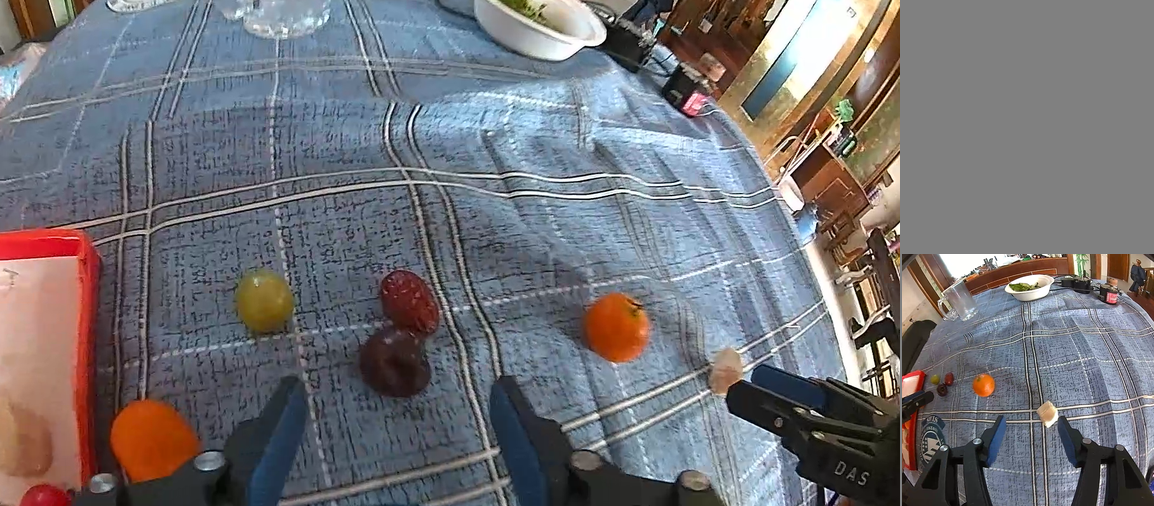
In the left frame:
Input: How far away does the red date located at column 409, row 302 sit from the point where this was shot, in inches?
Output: Somewhere near 6.5in.
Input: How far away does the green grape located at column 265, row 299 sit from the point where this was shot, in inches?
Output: Somewhere near 6.0in.
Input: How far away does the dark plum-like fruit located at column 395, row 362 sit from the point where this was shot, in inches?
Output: Somewhere near 5.8in.
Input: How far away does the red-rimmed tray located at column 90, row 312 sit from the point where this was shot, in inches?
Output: Somewhere near 5.0in.
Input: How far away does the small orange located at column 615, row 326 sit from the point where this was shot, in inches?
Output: Somewhere near 6.6in.
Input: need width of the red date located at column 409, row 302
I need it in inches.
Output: I'd put it at 0.9in.
